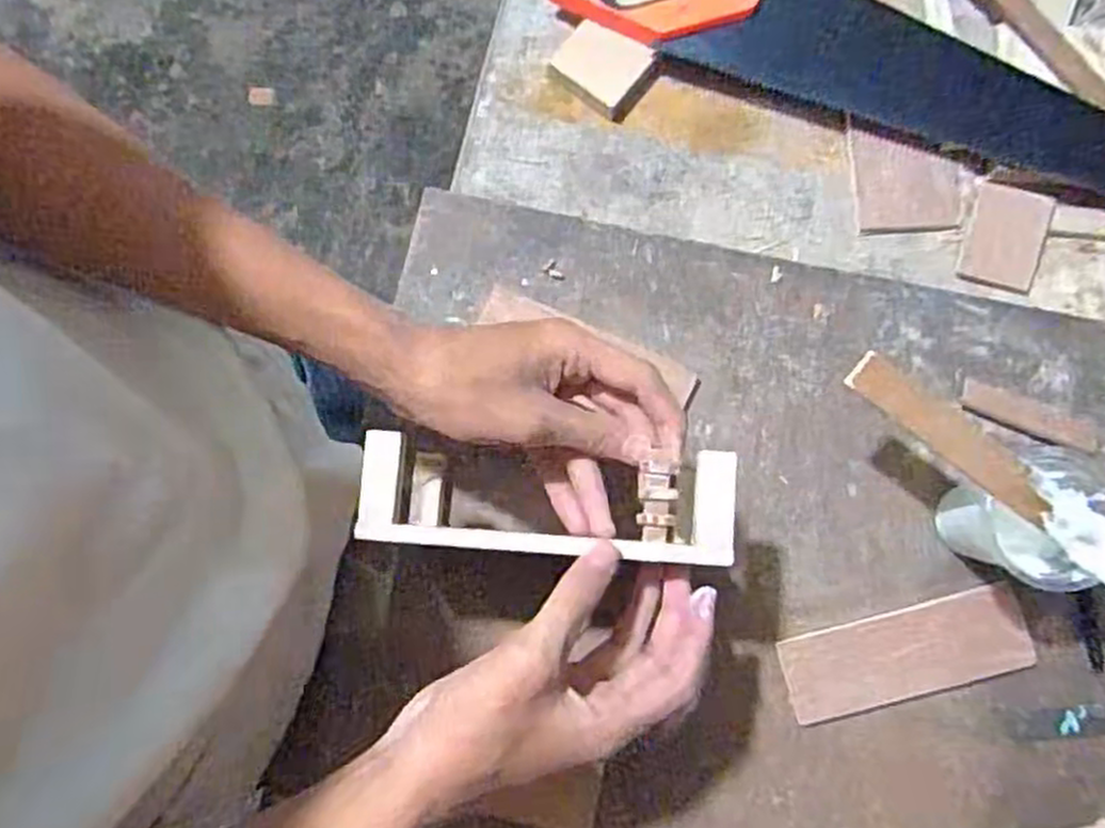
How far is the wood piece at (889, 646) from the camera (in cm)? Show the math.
Endpoints: (786, 686), (1025, 621)
Actual size: about 14.9 cm
Size in the image = sqrt((1025 - 786)^2 + (686 - 621)^2) = 248 px
Focal length: about 800 px
Distance from the camera = focal length * actual size / size in the image = 800 * 14.9 / 248 = 48.1 cm
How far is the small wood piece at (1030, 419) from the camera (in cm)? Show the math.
Endpoints: (962, 392), (1101, 441)
Actual size: about 9.1 cm
Size in the image = sqrt((1101 - 962)^2 + (441 - 392)^2) = 147 px
Distance from the camera = focal length * actual size / size in the image = 800 * 9.1 / 147 = 49.5 cm
